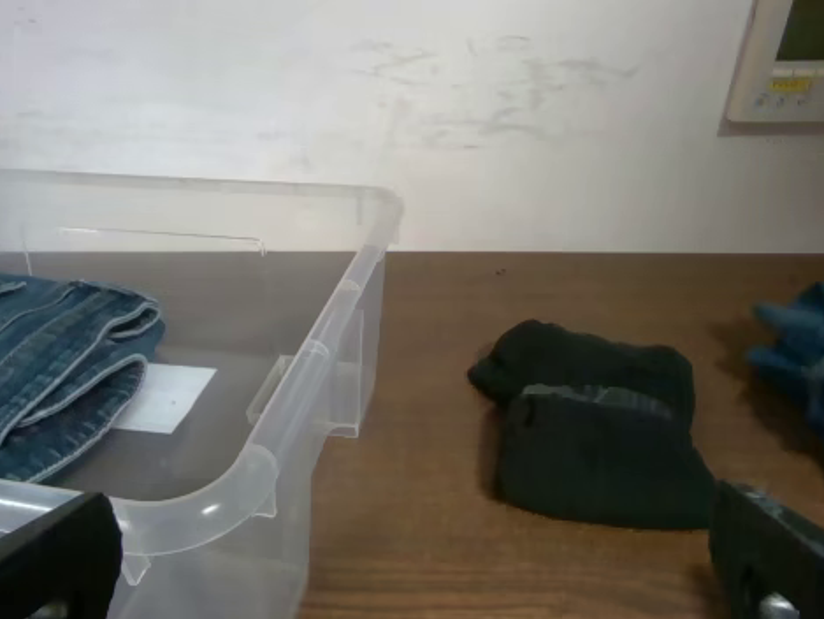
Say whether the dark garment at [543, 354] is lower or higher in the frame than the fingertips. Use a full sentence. In the frame, the dark garment at [543, 354] appears higher than the fingertips.
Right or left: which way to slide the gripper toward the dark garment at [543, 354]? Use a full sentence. To reach the dark garment at [543, 354], the hand has to go right.
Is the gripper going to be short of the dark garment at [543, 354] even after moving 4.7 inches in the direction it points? Yes.
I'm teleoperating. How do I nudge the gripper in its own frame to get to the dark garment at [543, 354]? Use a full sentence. The fingertips will meet the dark garment at [543, 354] after a gripper-frame move of 4.1 inches right, 4.5 inches down and 10.7 inches forward.
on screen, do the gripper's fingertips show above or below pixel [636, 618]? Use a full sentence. In the picture, the gripper's fingertips are above pixel [636, 618].
